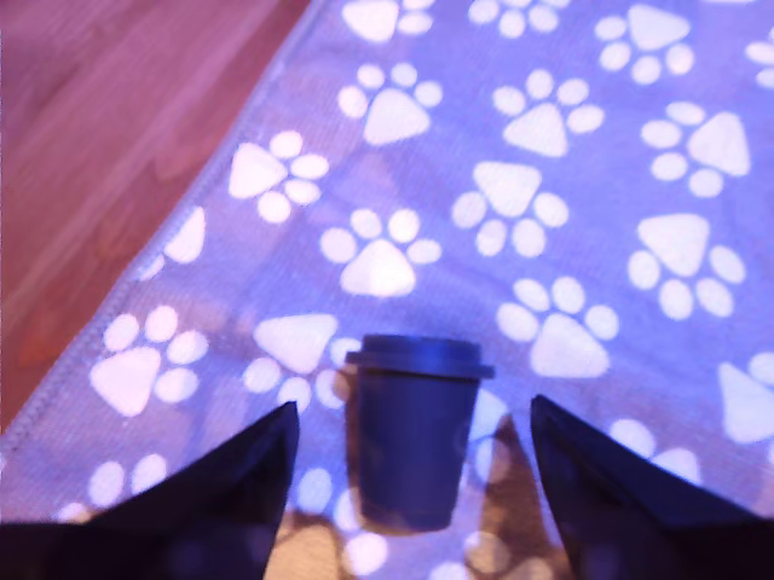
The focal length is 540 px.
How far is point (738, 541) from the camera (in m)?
0.058
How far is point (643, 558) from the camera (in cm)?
7.8
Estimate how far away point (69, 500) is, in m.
0.143
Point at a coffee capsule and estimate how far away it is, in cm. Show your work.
Position in the image: (416, 425)
Opposite edges: (406, 532), (422, 337)
Apparent size = √((422 − 406)² + (532 − 337)²) = 196 px
Real size ≈ 4.3 cm
Depth = focal length × real size / apparent size = 540 × 4.3 / 196 = 11.8 cm
